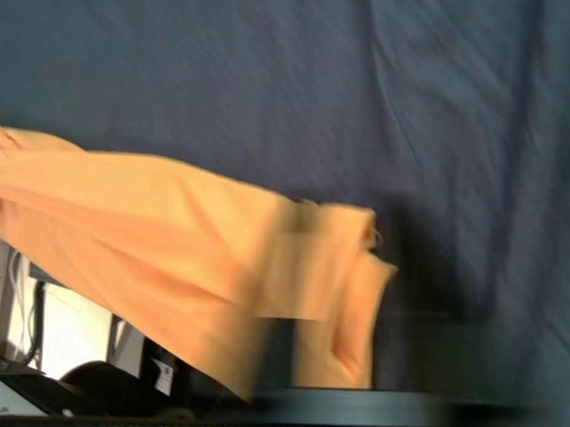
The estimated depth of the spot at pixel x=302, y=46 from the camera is 23cm.
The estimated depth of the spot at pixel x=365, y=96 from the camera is 21cm.
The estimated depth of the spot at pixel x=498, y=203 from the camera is 18cm.
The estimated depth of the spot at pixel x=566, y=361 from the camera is 17cm.
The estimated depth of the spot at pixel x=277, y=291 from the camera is 19cm.
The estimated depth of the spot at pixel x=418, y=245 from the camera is 20cm.
